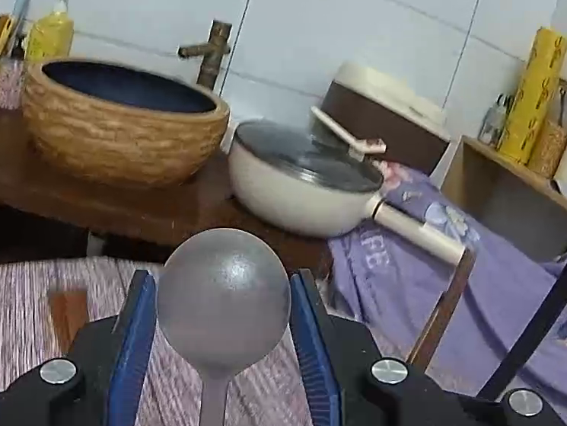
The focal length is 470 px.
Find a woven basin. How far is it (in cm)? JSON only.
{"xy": [125, 127], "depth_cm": 68.8}
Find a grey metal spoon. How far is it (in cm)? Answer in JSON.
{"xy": [224, 302], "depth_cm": 12.0}
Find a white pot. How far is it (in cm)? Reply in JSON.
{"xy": [301, 184], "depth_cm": 72.3}
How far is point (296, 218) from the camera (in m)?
0.753
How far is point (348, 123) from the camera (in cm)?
94.2
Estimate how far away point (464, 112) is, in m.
1.193
